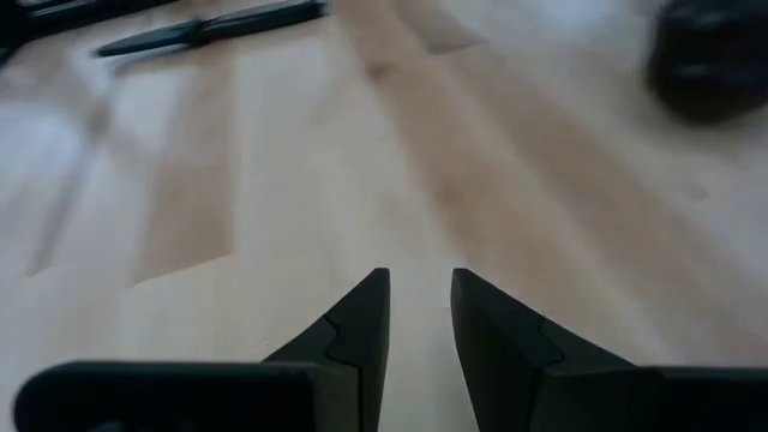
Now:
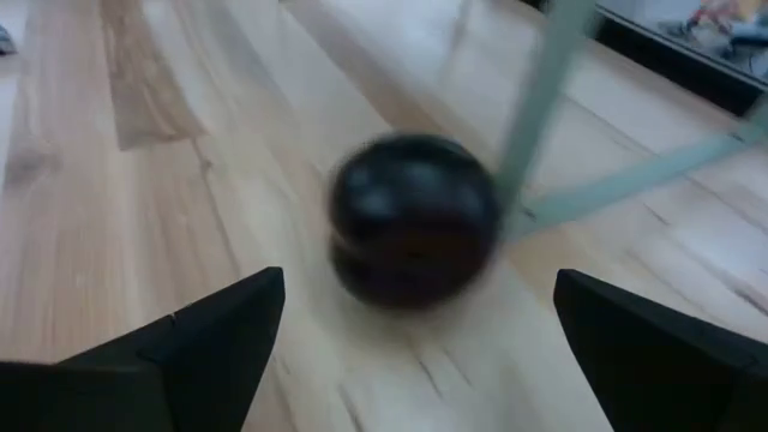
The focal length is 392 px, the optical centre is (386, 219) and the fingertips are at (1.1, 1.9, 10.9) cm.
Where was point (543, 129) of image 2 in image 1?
out of view
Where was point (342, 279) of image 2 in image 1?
[661, 97]
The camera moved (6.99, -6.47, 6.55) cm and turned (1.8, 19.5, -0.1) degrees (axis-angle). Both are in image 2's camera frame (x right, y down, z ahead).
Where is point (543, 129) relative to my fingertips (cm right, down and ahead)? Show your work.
Same point in image 1: out of view, so can't triangulate
Depth by eye ≈ 12.6 cm
Right of the camera = (x - centre x) * depth / focal length = (543 - 386) * 12.6 / 392 = 5.0 cm
Down from the camera = (y - centre y) * depth / focal length = (129 - 219) * 12.6 / 392 = -2.9 cm
From the fingertips = (right, down, depth) - fingertips = (5.0, -2.9, 12.6) - (1.1, 1.9, 10.9) = (3.9, -4.8, 1.7) cm
Is that point where the fingertips would close? no
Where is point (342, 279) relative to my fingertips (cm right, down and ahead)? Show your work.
Same point in image 1: (661, 97)
Lens distortion: small
Without the rotation = (661, 97) rotated by (-1.8, -19.5, 0.1) degrees = (494, 128)
Shift in x = 494 - 342 = 152 px
Pixels from centre = 494 - 386 = 108 px
Depth = (focal length * move right - pixels from centre * move ahead) / shift = (392 * 6.99 - 108 * 6.55) / 152 = (2740.08 - 707.4) / 152 = 2032.68 / 152 = 13.4 cm
Right of the camera = (x - centre x) * depth / focal length = (342 - 386) * 13.4 / 392 = -1.5 cm
Down from the camera = (y - centre y) * depth / focal length = (279 - 219) * 13.4 / 392 = 2.1 cm
From the fingertips = (right, down, depth) - fingertips = (-1.5, 2.1, 13.4) - (1.1, 1.9, 10.9) = (-2.6, 0.2, 2.5) cm
Is that point where the fingertips would close? no
